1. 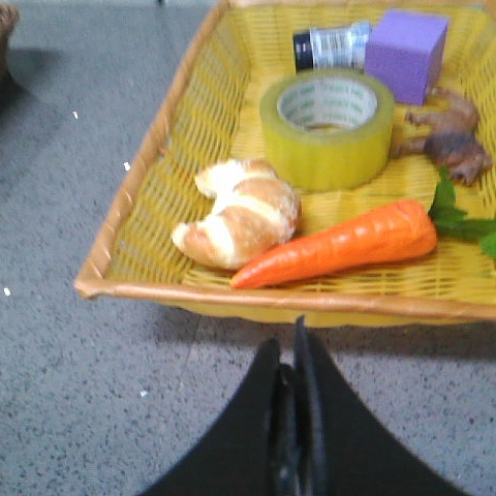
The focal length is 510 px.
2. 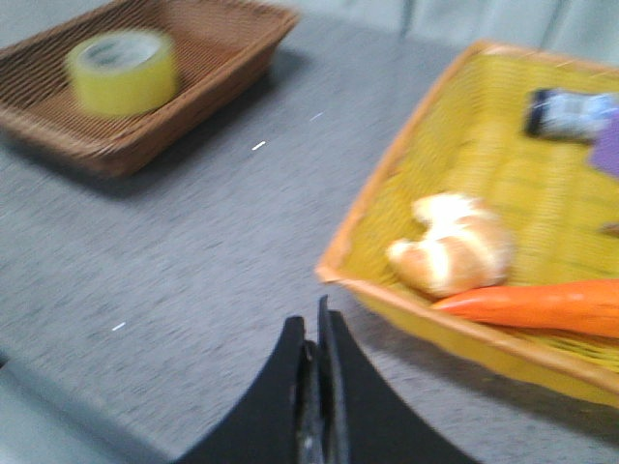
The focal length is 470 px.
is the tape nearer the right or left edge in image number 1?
right

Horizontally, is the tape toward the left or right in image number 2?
left

